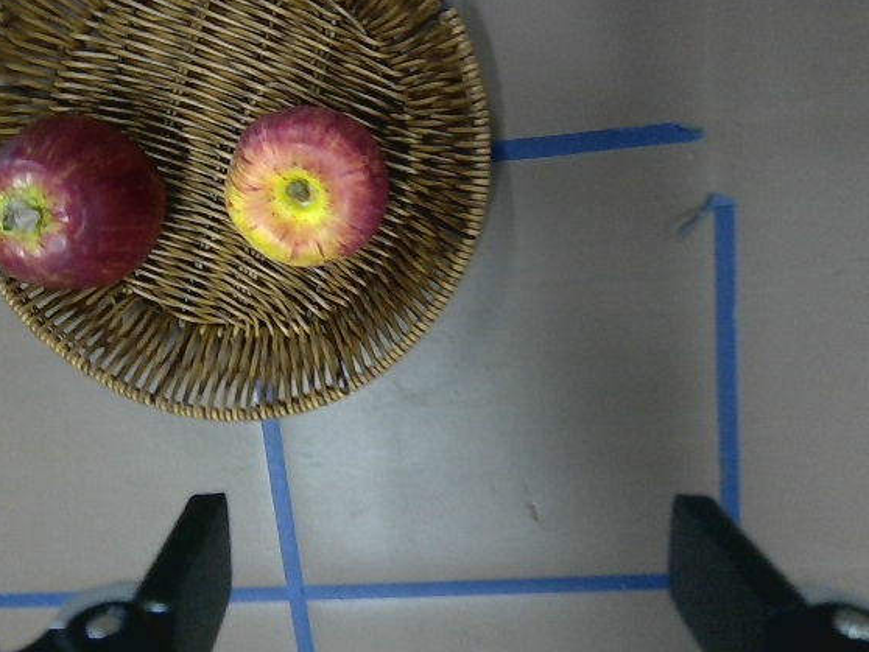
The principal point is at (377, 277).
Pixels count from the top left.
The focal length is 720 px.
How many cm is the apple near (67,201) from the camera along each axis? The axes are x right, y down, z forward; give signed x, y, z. (-12.4, -3.0, 28.9)
